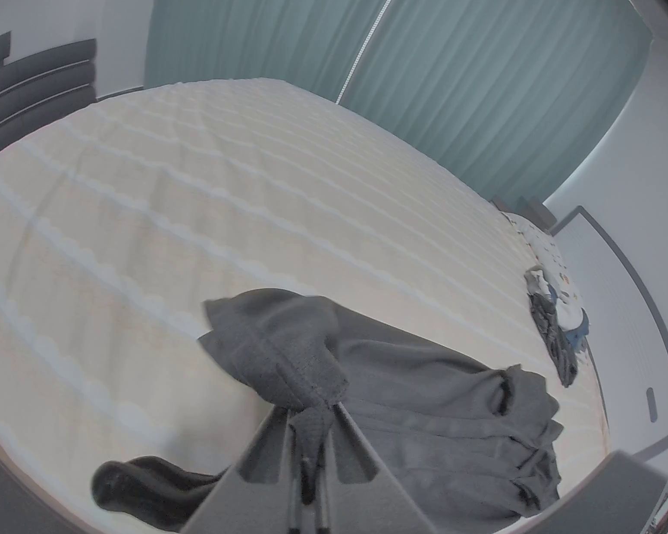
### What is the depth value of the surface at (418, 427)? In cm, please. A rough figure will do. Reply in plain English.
The depth of the surface at (418, 427) is 17 cm.

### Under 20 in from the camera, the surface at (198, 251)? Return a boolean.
true

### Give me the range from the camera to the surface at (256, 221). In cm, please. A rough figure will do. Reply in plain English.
Looking through the camera, the surface at (256, 221) is about 24 cm away.

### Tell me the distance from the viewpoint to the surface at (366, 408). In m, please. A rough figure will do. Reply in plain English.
From the viewpoint of this photo, the surface at (366, 408) is 0.16 m away.

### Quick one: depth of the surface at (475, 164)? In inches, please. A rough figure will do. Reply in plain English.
The surface at (475, 164) has a depth from the camera of 55 in.

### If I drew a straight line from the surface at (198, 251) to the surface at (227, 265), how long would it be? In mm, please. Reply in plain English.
The estimated distance from the surface at (227, 265) to the surface at (198, 251) is 31 mm.

